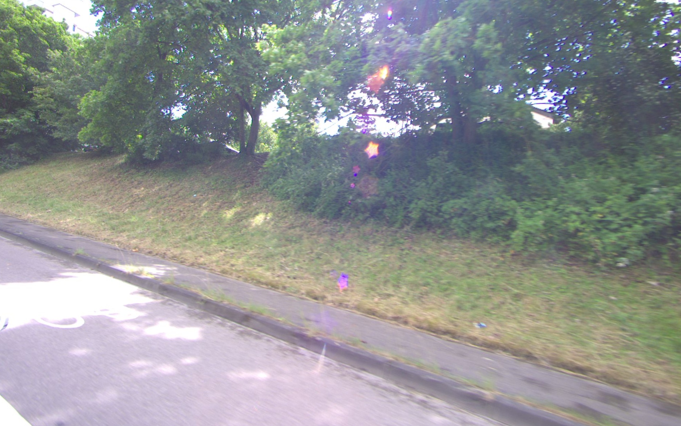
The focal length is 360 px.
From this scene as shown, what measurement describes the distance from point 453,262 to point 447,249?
60 centimetres

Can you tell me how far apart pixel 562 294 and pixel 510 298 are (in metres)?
0.81

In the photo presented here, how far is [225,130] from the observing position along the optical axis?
1871 centimetres

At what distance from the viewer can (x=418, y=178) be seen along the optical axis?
9.64 metres

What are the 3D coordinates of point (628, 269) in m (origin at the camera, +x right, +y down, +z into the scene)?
(4.93, 0.92, 6.01)

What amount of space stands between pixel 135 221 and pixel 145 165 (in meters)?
9.31

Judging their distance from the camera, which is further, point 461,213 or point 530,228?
point 461,213

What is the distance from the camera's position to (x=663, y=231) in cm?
611

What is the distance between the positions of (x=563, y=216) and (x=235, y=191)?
1074cm

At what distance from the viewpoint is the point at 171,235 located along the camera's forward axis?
999 centimetres

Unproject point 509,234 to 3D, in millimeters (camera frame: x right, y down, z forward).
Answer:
(3521, 425, 7359)

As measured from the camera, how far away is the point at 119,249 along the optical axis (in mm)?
9012

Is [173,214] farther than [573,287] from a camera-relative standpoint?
Yes

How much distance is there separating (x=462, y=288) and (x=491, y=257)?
1359 millimetres

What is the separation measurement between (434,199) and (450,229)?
2.92ft

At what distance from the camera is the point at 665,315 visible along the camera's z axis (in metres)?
5.01

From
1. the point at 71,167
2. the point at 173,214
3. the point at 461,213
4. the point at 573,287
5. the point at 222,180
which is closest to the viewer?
the point at 573,287

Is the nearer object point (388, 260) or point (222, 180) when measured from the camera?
point (388, 260)

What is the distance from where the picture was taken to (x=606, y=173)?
8127 mm

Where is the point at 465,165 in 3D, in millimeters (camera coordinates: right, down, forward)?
(3391, -1244, 9686)

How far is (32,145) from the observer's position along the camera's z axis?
2615 cm

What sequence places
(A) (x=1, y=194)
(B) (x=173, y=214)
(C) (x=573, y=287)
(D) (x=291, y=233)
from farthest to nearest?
(A) (x=1, y=194)
(B) (x=173, y=214)
(D) (x=291, y=233)
(C) (x=573, y=287)

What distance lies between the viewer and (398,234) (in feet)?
27.7
